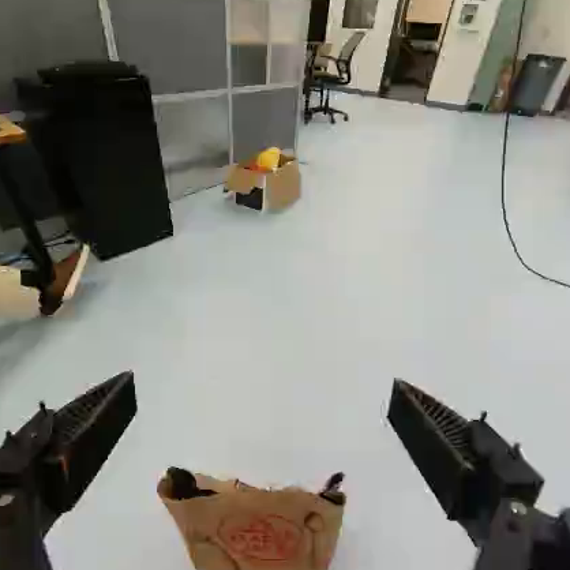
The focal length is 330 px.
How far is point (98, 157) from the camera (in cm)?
134.5
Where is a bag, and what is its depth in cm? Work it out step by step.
Location: (257, 548)
Opposite edges: (176, 526), (340, 531)
Size in the image = √((340 − 176)² + (531 − 526)²) = 164 px
Actual size ≈ 31.8 cm
Distance from the camera = focal length × actual size ÷ size in the image = 330 × 31.8 ÷ 164 = 64.0 cm
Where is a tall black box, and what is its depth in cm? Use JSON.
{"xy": [93, 167], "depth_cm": 135.8}
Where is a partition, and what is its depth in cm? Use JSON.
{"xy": [171, 40], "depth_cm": 150.7}
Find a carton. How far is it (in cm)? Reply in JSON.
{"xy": [280, 188], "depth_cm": 219.6}
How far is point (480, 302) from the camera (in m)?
1.609
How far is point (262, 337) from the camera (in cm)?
137.5
